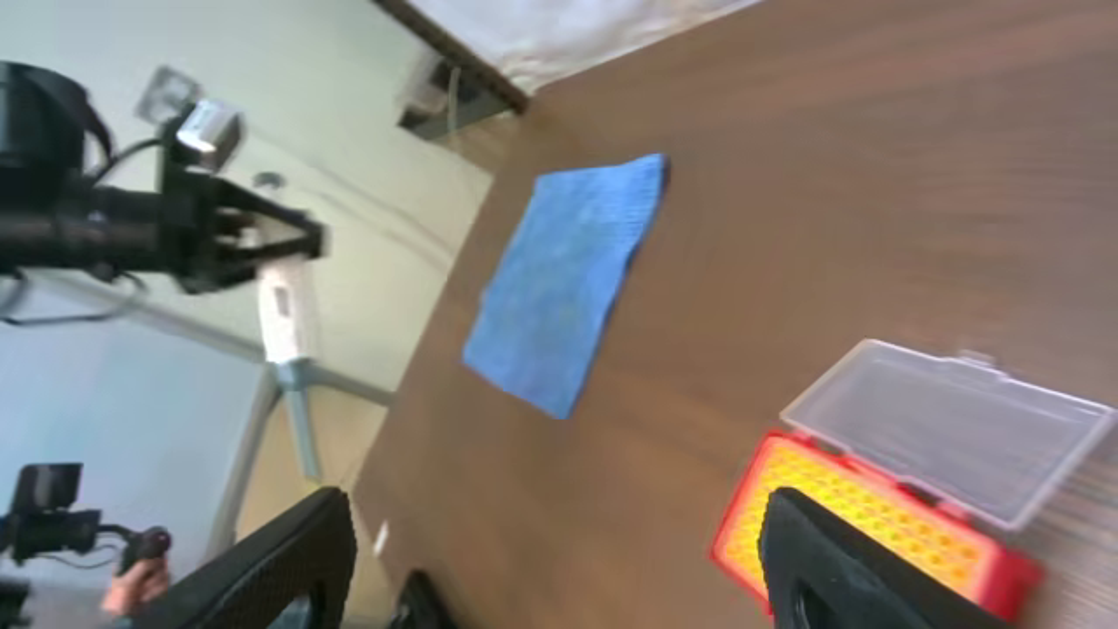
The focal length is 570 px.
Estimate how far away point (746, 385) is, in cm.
43.1
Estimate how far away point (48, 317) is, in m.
1.19
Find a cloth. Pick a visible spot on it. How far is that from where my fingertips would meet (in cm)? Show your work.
Where the fingertips would meet: at (558, 521), depth ≈ 9.7 cm
Cloth: at (549, 296), depth ≈ 70.8 cm
Forward = object depth − fingertip depth = 70.8 − 9.7 = 61.1 cm
Right of the fingertips ≈ -0.8 cm
Down from the fingertips ≈ -6.2 cm
Total distance = √(forward² + right² + down²) = √(61.1² + (-0.8)² + (-6.2)²) = 61.4 cm
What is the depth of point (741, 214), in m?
0.50
